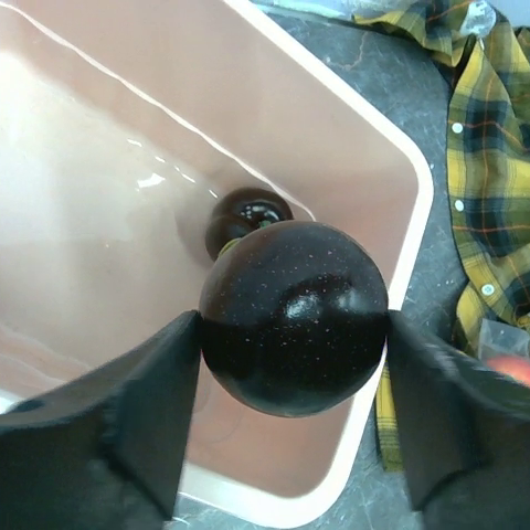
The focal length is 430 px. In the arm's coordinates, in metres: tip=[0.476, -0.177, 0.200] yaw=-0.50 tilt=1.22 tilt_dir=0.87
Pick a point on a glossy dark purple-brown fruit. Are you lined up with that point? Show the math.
Glossy dark purple-brown fruit: pixel (294, 303)
Going straight down, the gripper lands at: (292, 320)
Offset right in the image: about -0.013 m
Offset up in the image: about 0.000 m
Image right, in the arm's axes = (cos(yaw), sin(yaw)) = (cos(-0.50), sin(-0.50)) = (0.878, -0.479)
Image up, in the arm's axes = (-sin(yaw), cos(yaw)) = (0.479, 0.878)
Move = offset right * image right + offset up * image up = -0.013 * (0.878, -0.479) + 0.000 * (0.479, 0.878) = (-0.011, 0.006) m
New position = tip + move = (0.476, -0.177) + (-0.011, 0.006) = (0.465, -0.171) m
Distance to move = sqrt((-0.011)^2 + 0.006^2) = 0.013 m
Lined up (within 0.02 m)? 0.013 < 0.02, so yes
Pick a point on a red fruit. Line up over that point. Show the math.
Red fruit: pixel (515, 367)
Going straight down, the gripper lands at: (292, 320)
Offset right in the image: about 0.285 m
Offset up in the image: about -0.005 m
Image right, in the arm's axes = (cos(yaw), sin(yaw)) = (cos(-0.50), sin(-0.50)) = (0.878, -0.479)
Image up, in the arm's axes = (-sin(yaw), cos(yaw)) = (0.479, 0.878)
Move = offset right * image right + offset up * image up = 0.285 * (0.878, -0.479) + (-0.005) * (0.479, 0.878) = (0.248, -0.141) m
New position = tip + move = (0.476, -0.177) + (0.248, -0.141) = (0.724, -0.318) m
Distance to move = sqrt(0.248^2 + (-0.141)^2) = 0.285 m
Lined up to begin with (within 0.02 m)? 0.285 >= 0.02, so no
